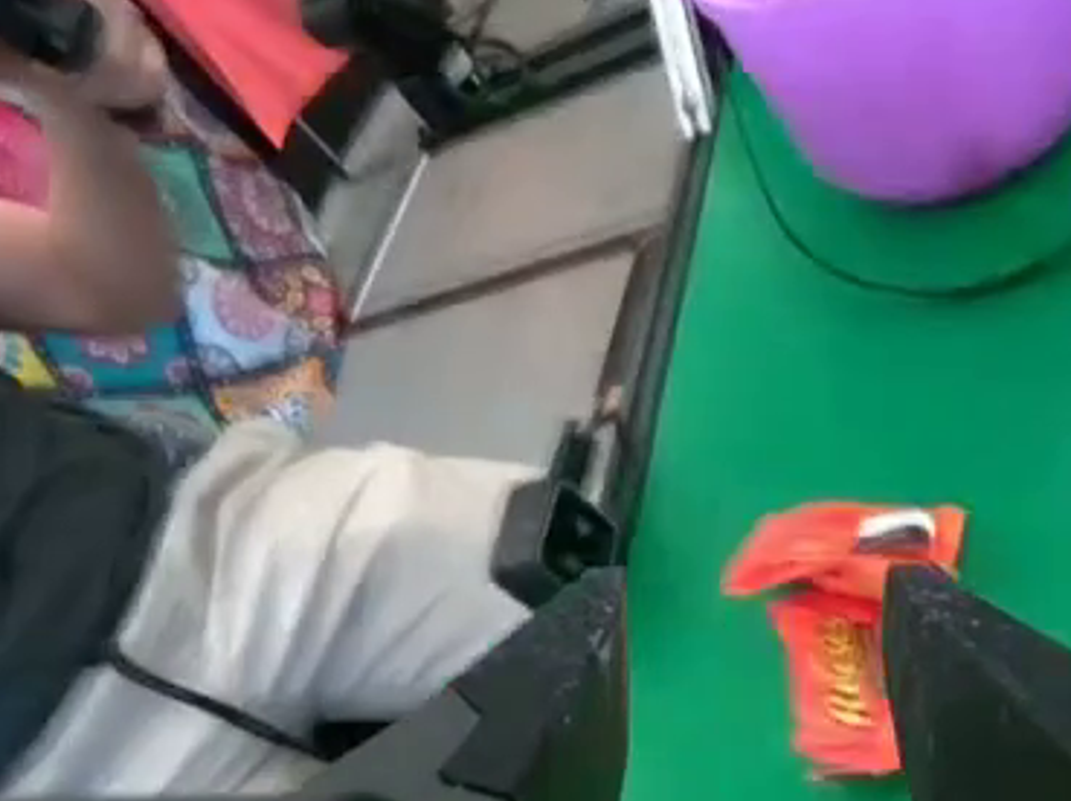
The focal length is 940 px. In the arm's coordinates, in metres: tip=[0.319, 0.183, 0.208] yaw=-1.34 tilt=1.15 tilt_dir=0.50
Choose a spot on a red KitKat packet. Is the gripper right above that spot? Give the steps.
Red KitKat packet: pixel (825, 625)
Where the gripper would land: below the image
Offset right in the image ≈ -0.060 m
Offset up in the image ≈ 0.116 m
Image right, in the arm's axes = (cos(yaw), sin(yaw)) = (cos(-1.34), sin(-1.34)) = (0.229, -0.973)
Image up, in the arm's axes = (-sin(yaw), cos(yaw)) = (0.973, 0.229)
Move = offset right * image right + offset up * image up = -0.060 * (0.229, -0.973) + 0.116 * (0.973, 0.229) = (0.099, 0.085) m
Target = tip + move = (0.319, 0.183) + (0.099, 0.085) = (0.418, 0.268) m
Distance to move = sqrt(0.099^2 + 0.085^2) = 0.130 m
Lined up (within 0.02 m)? 0.130 >= 0.02, so no
